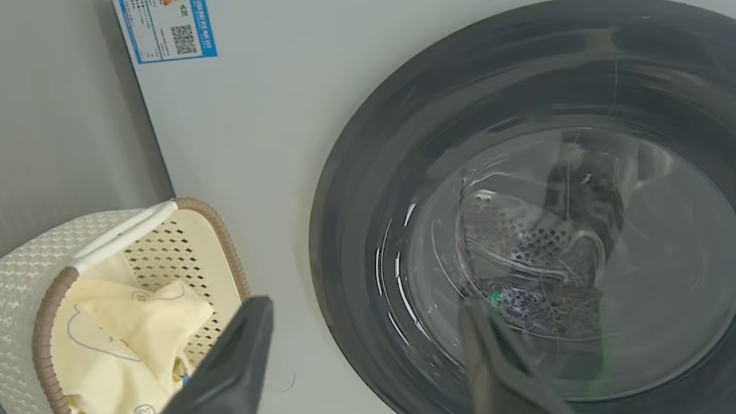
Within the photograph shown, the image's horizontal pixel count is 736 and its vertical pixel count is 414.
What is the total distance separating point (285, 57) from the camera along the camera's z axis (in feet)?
1.377

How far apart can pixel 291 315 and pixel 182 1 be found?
323 mm

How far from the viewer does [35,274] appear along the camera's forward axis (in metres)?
0.370

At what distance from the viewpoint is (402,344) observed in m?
0.530

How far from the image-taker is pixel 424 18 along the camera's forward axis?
0.377m

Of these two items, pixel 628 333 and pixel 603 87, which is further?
pixel 628 333

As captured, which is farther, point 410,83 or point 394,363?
point 394,363

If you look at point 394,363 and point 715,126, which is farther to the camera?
point 394,363

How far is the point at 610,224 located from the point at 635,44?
16.1 centimetres

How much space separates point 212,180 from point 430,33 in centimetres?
25.0

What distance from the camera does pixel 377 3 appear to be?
1.257 feet

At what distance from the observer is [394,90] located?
0.383 meters

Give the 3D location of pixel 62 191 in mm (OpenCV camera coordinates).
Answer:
(-325, -17, 523)

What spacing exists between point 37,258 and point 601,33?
0.458 meters

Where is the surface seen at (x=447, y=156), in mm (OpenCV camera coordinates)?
(69, -43, 431)

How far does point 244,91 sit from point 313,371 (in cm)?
32.3

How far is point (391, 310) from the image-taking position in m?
0.524

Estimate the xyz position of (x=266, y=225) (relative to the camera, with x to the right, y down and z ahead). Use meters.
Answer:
(-0.101, 0.020, 0.496)

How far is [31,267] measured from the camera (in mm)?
382

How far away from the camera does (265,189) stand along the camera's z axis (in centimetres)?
47.9

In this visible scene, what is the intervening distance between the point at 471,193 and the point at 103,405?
378mm
